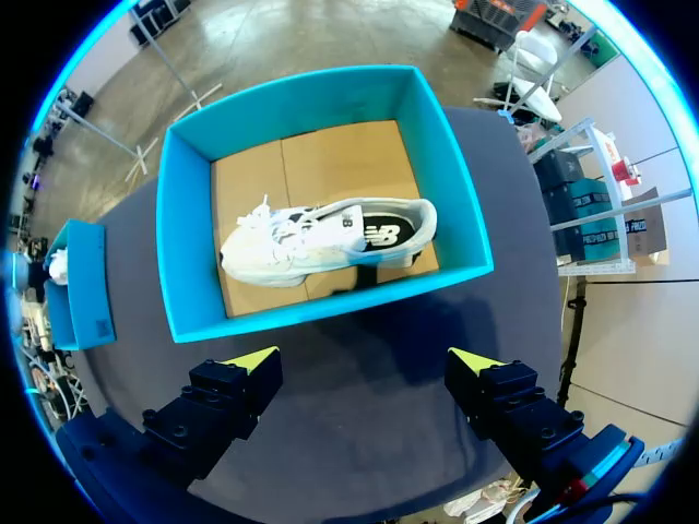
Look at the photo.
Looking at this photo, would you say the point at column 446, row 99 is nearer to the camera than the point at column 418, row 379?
No.
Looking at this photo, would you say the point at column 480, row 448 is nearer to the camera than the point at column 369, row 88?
No.
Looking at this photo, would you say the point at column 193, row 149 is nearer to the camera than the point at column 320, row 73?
No.
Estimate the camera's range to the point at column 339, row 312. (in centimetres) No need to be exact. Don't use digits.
Twenty-one centimetres.
